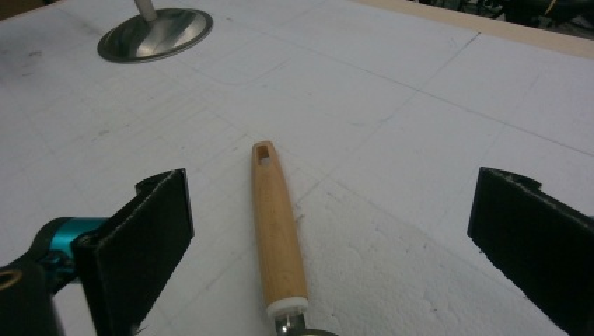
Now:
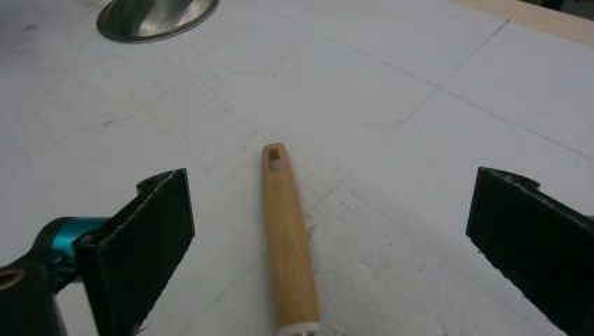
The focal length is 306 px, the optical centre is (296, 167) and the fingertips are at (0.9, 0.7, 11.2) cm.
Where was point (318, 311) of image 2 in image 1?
[307, 292]
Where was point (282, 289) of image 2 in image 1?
[269, 267]
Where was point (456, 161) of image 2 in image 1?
[437, 153]
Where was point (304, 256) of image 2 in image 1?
[292, 239]
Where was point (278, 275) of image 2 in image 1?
[265, 255]
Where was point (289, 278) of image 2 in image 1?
[277, 257]
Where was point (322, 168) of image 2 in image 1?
[310, 163]
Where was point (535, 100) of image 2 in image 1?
[509, 97]
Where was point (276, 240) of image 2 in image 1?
[264, 223]
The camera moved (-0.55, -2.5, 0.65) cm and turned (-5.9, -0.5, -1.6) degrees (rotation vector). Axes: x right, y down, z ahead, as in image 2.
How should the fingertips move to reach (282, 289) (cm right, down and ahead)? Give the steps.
Same point in image 1: (269, 267)
Lens distortion: small
With the camera's turn undone = (269, 267) rotated by (5.9, 0.5, 1.6) degrees = (270, 232)
Disparity in y = 232 − 289 = -57 px
Pixels from centre = 232 − 167 = 65 px
Depth = (focal length × move down − pixels from centre × move ahead) ÷ disparity = (306 × (-2.5) − 65 × 0.65) ÷ (-57) = (-765 − 42.25) ÷ (-57) = -807.25 ÷ (-57) = 14.2 cm
Right of the camera = (x − centre x) × depth ÷ focal length = (282 − 296) × 14.2 ÷ 306 = -0.6 cm
Down from the camera = (y − centre y) × depth ÷ focal length = (289 − 167) × 14.2 ÷ 306 = 5.7 cm
From the fingertips = (right, down, depth) − fingertips = (-0.6, 5.7, 14.2) − (0.9, 0.7, 11.2) = (-1.5, 5.0, 3.0) cm
Would closing now pinch that exact spot? no
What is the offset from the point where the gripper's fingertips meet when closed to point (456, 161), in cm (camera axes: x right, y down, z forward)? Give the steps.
Same point in image 1: (437, 153)
Lens distortion: small
With the camera's turn undone = (437, 153) rotated by (5.9, 0.5, 1.6) degrees = (442, 125)
Disparity in y = 125 − 161 = -36 px
Pixels from centre = 125 − 167 = -42 px
Depth = (focal length × move down − pixels from centre × move ahead) ÷ disparity = (306 × (-2.5) − (-42) × 0.65) ÷ (-36) = (-765 − (-27.3)) ÷ (-36) = -737.7 ÷ (-36) = 20.5 cm
Right of the camera = (x − centre x) × depth ÷ focal length = (456 − 296) × 20.5 ÷ 306 = 10.7 cm
Down from the camera = (y − centre y) × depth ÷ focal length = (161 − 167) × 20.5 ÷ 306 = -0.4 cm
From the fingertips = (right, down, depth) − fingertips = (10.7, -0.4, 20.5) − (0.9, 0.7, 11.2) = (9.8, -1.1, 9.3) cm
Would closing now pinch that exact spot? no
